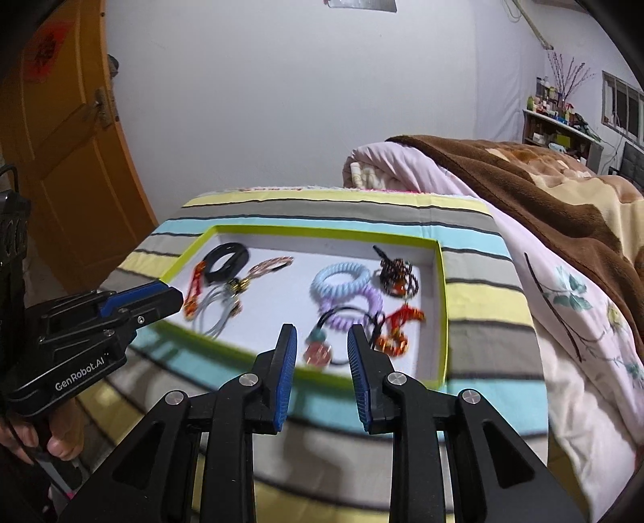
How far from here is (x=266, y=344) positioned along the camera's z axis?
0.655 ft

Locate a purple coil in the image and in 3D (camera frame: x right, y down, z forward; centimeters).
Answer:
(356, 310), at (3.1, 3.4, 20.6)

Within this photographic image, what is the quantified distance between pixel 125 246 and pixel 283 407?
4.190ft

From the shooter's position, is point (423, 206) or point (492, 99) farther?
point (492, 99)

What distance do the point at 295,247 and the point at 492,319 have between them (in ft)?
0.731

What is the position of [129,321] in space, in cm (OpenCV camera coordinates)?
(-11.0, 3.0, 10.9)

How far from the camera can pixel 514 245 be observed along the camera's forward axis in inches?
12.05

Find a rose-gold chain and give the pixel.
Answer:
(268, 266)

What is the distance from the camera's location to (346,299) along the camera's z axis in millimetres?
222

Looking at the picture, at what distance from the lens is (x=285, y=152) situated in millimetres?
1180

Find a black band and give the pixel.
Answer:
(228, 260)

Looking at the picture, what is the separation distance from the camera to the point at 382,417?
2.56 inches

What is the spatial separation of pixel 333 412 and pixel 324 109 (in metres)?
1.302

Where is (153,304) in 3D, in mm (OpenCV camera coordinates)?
(-108, 22, 133)

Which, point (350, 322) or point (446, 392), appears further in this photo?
point (350, 322)

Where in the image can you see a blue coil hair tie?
(340, 280)

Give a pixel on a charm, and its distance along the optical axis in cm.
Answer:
(322, 346), 18.2 cm

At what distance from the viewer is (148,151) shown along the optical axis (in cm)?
96.2

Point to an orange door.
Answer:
[65,153]

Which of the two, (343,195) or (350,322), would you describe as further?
(343,195)

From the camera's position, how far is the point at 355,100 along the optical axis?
3.509 ft

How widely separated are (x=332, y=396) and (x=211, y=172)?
1.293m

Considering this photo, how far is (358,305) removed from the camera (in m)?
0.216
